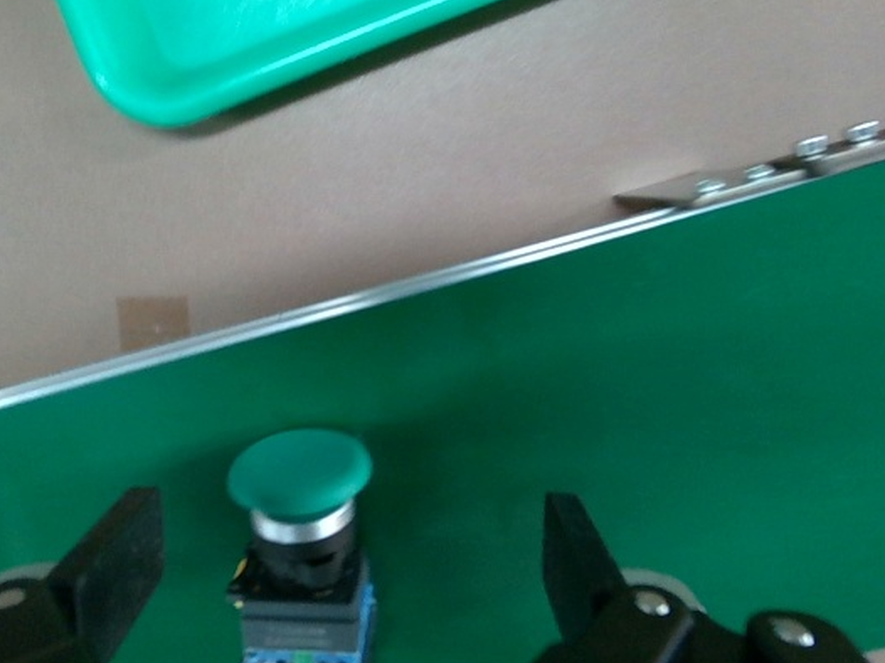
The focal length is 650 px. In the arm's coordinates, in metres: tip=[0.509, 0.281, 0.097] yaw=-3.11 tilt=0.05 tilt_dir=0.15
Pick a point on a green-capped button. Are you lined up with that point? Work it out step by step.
Green-capped button: pixel (298, 475)
Spot straight below the gripper: (366, 474)
Gap right in the image: about -0.019 m
Gap up in the image: about 0.000 m
Image right, in the arm's axes = (cos(yaw), sin(yaw)) = (cos(-3.11), sin(-3.11)) = (-1.000, -0.032)
Image up, in the arm's axes = (-sin(yaw), cos(yaw)) = (0.032, -1.000)
Move = gap right * image right + gap up * image up = -0.019 * (-1.000, -0.032) + 0.000 * (0.032, -1.000) = (0.019, 0.001) m
Target = tip + move = (0.509, 0.281) + (0.019, 0.001) = (0.528, 0.282) m
Length of the move = sqrt(0.019^2 + 0.001^2) = 0.019 m
Lined up (within 0.02 m)? 0.019 < 0.02, so yes
